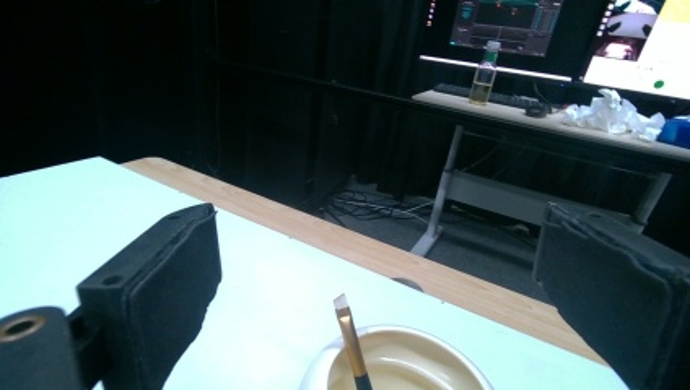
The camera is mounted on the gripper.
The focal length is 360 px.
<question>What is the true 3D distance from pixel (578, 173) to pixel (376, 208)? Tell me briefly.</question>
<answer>Straight line: 3.3 feet.</answer>
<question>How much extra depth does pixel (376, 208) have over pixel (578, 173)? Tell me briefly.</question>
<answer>By about 1.3 feet.</answer>
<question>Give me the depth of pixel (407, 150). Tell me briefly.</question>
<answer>About 6.6 feet.</answer>
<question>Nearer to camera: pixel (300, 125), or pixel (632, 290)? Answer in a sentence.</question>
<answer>Pixel (632, 290) is nearer.</answer>
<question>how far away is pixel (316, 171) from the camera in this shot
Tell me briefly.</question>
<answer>5.4 feet.</answer>
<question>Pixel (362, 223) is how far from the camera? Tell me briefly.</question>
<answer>About 6.1 feet from the camera.</answer>
